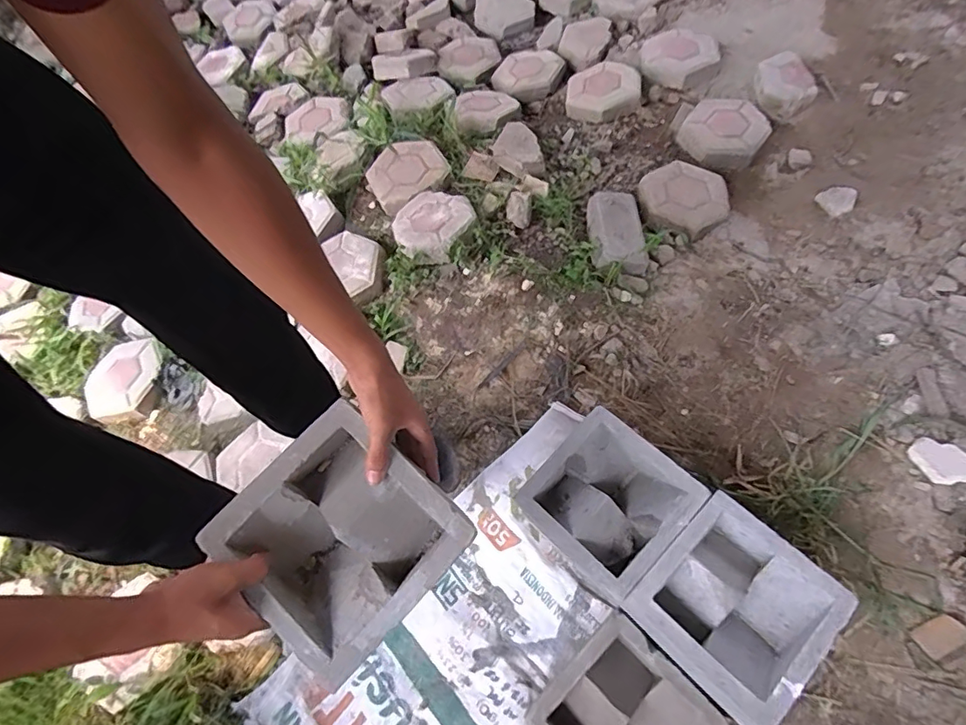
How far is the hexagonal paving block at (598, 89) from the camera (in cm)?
142.6
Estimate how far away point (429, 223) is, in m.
1.19
